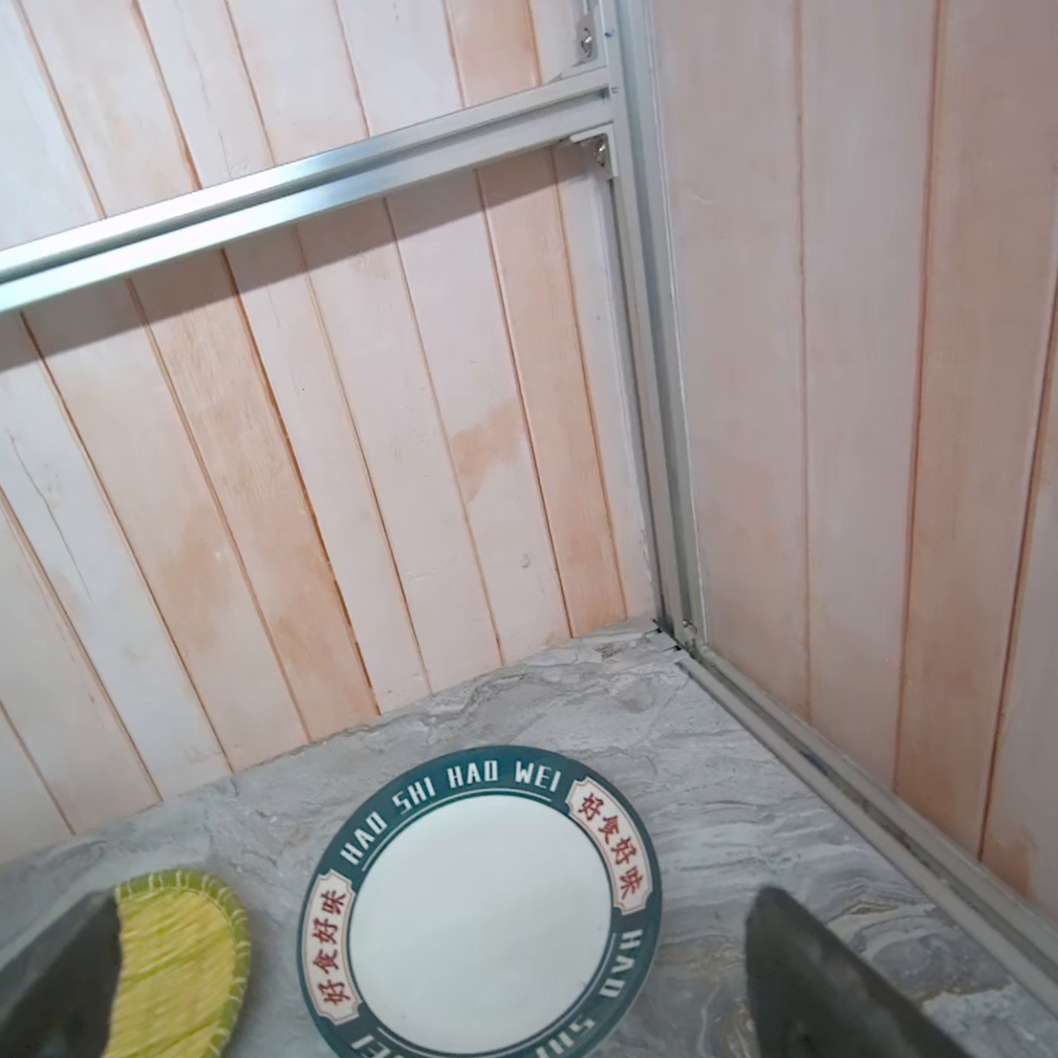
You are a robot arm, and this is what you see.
Looking at the gripper camera image, is the lettered plate located at (480, 930) narrower than 10 inches?
[1] Yes
[2] No
[1] Yes
In terms of the image's left and right, which way does the lettered plate located at (480, 930) go to reach the yellow woven plate located at (171, 990)?
[1] right
[2] left
[2] left
